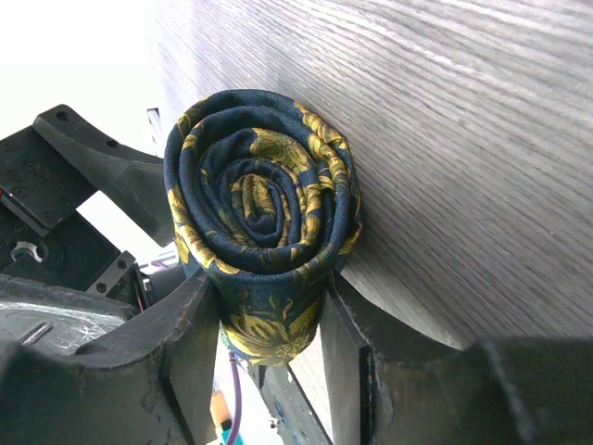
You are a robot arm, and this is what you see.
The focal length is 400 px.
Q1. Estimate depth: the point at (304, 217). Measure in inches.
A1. I'd say 5.1 inches.

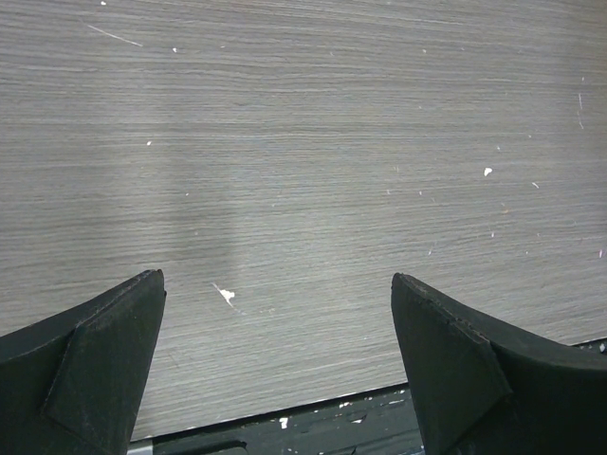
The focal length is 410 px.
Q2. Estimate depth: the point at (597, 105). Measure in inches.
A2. I'd say 18.3 inches.

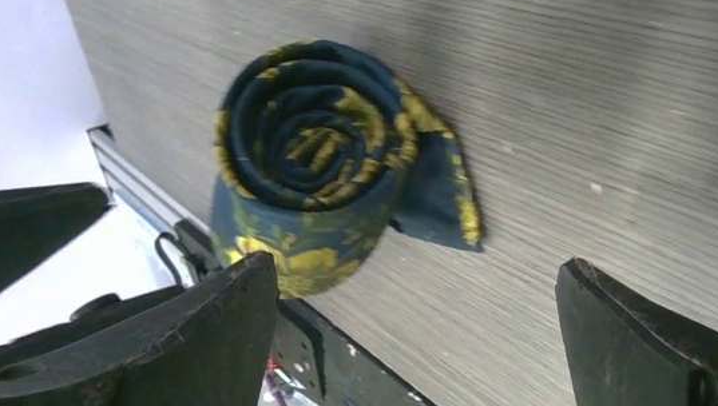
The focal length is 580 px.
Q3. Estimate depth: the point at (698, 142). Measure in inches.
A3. I'd say 5.5 inches.

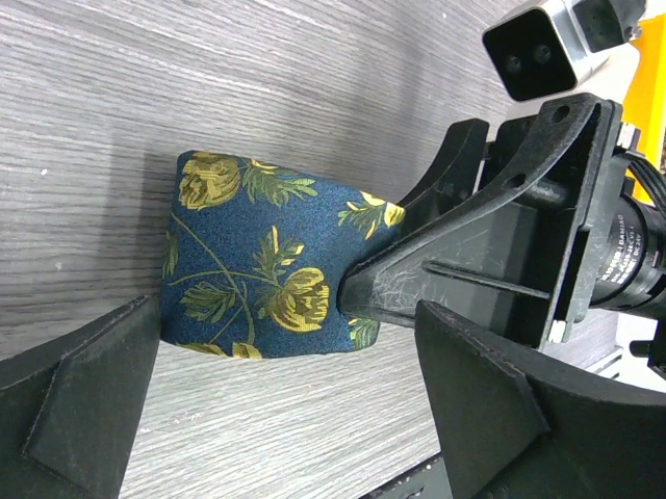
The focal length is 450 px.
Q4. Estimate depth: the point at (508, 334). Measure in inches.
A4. I'd say 7.3 inches.

